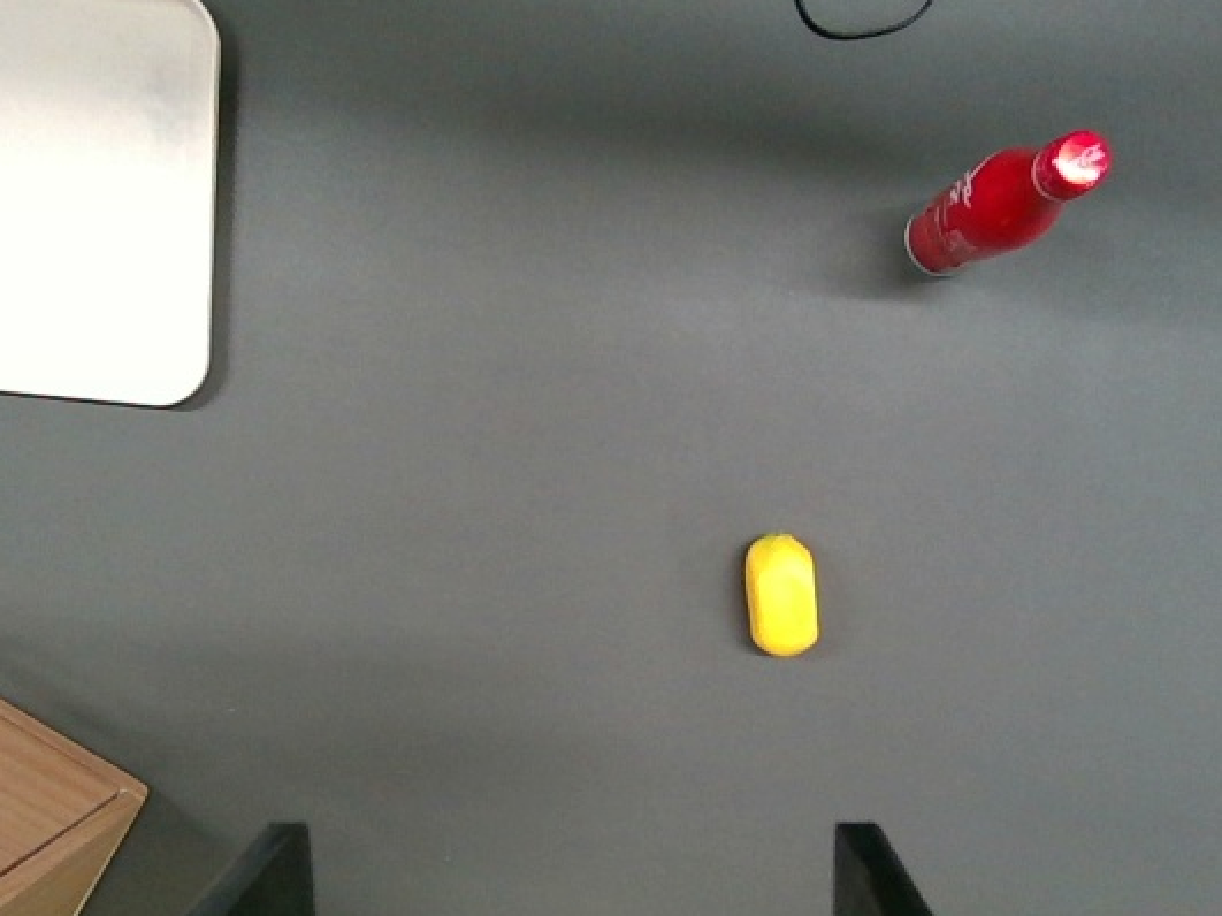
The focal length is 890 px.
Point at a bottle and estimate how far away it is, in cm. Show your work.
Pixel: (1004, 205)
Endpoints: (982, 164), (1036, 239)
Span in pixels = √((1036 − 982)² + (239 − 164)²) = 92 px
True span ≈ 4.9 cm
Distance from the camera = focal length × true span ÷ span in pixels = 890 × 4.9 ÷ 92 = 47.4 cm
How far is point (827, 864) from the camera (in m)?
0.641
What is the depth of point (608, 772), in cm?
63.2
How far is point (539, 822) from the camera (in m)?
0.637
